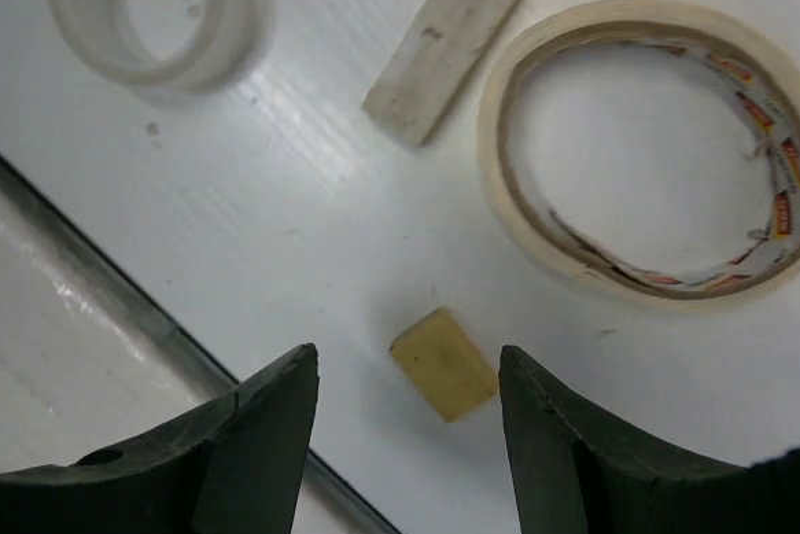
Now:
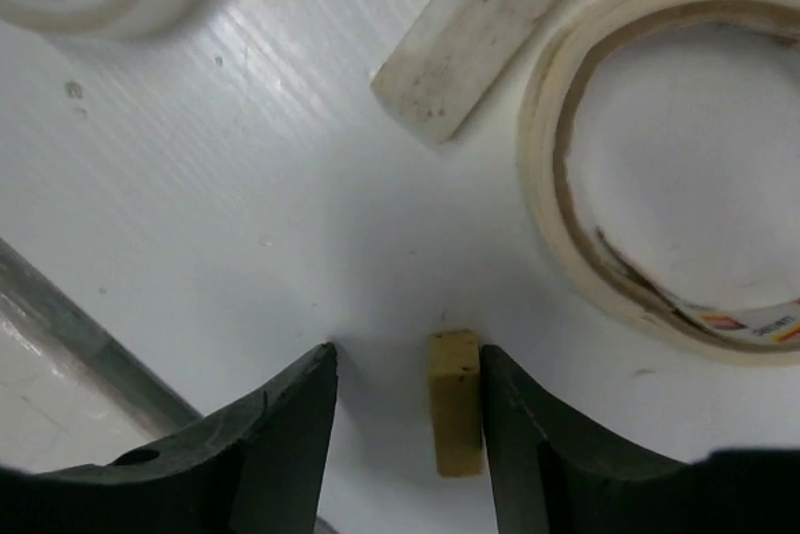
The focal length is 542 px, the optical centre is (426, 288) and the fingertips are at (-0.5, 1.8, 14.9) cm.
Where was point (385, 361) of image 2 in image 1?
[389, 331]
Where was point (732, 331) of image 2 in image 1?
[669, 285]
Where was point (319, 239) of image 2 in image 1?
[331, 231]
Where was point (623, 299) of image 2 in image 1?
[569, 260]
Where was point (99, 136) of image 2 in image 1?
[169, 162]
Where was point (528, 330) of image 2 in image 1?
[502, 296]
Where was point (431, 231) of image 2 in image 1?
[417, 217]
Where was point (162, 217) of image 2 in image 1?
[214, 221]
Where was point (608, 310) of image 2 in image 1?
[557, 270]
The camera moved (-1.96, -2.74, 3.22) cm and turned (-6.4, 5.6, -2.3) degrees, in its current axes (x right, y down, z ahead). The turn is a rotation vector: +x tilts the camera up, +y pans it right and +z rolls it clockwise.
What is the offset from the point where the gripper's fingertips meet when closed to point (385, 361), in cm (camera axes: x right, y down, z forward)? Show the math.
Match in image 1: (389, 331)
Lens distortion: small
Corrected for the turn = (389, 331) rotated by (6.4, -5.6, 2.3) degrees = (335, 268)
Parallax in y = 268 - 361 = -93 px
Pixels from centre = 268 - 288 = -20 px
Depth = (focal length · move down - pixels from centre · move ahead) / parallax = (542 · (-2.74) - (-20) · 3.22) / (-93) = (-1485.08 - (-64.4)) / (-93) = -1420.68 / (-93) = 15.3 cm
Right of the camera = (x - centre x) · depth / focal length = (385 - 426) · 15.3 / 542 = -1.2 cm
Down from the camera = (y - centre y) · depth / focal length = (361 - 288) · 15.3 / 542 = 2.1 cm
Offset = (right, down, depth) - fingertips = (-1.2, 2.1, 15.3) - (-0.5, 1.8, 14.9) = (-0.7, 0.3, 0.4) cm
Between the fingers? yes
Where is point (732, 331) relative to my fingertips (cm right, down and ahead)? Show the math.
Match in image 1: (669, 285)
Lens distortion: small
Corrected for the turn = (669, 285) rotated by (6.4, -5.6, 2.3) degrees = (610, 234)
Parallax in x = 610 - 732 = -122 px
Pixels from centre = 610 - 426 = 184 px
Depth = (focal length · move right - pixels from centre · move ahead) / parallax = (542 · (-1.96) - 184 · 3.22) / (-122) = (-1062.32 - 592.48) / (-122) = -1654.8 / (-122) = 13.6 cm
Right of the camera = (x - centre x) · depth / focal length = (732 - 426) · 13.6 / 542 = 7.7 cm
Down from the camera = (y - centre y) · depth / focal length = (331 - 288) · 13.6 / 542 = 1.1 cm
Offset = (right, down, depth) - fingertips = (7.7, 1.1, 13.6) - (-0.5, 1.8, 14.9) = (8.2, -0.7, -1.3) cm
Between the fingers? no
